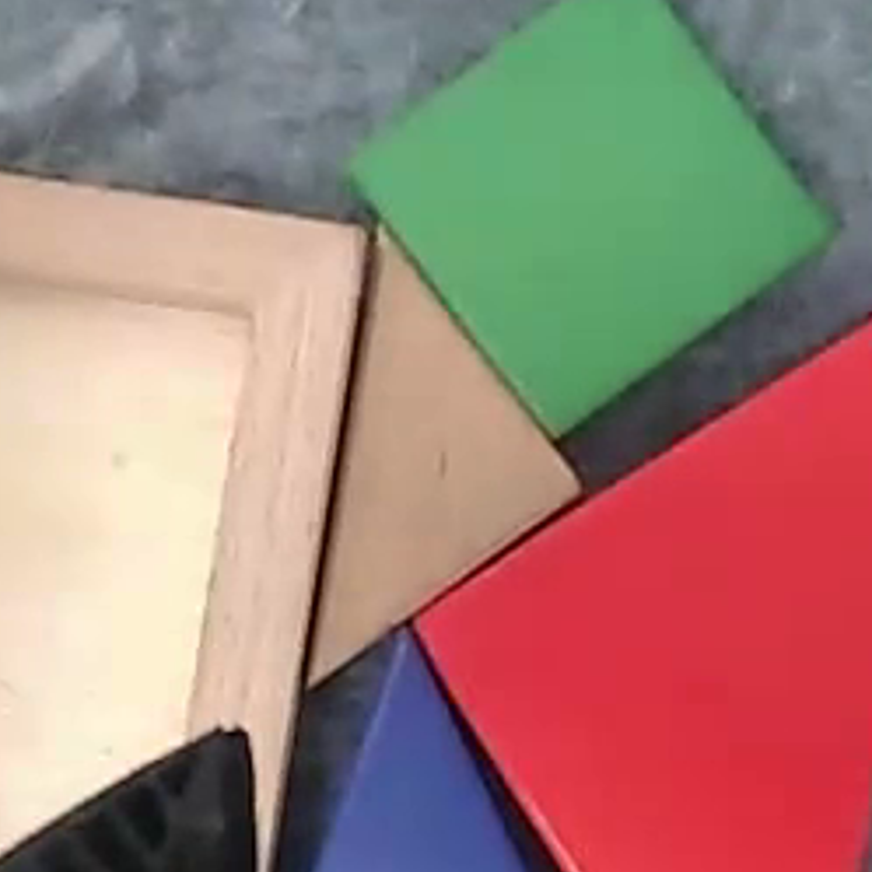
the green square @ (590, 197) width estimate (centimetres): 3.6
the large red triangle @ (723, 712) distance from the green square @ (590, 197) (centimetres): 5.4
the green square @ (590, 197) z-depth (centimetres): 16.1
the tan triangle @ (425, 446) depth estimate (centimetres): 16.5
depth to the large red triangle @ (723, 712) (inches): 6.2
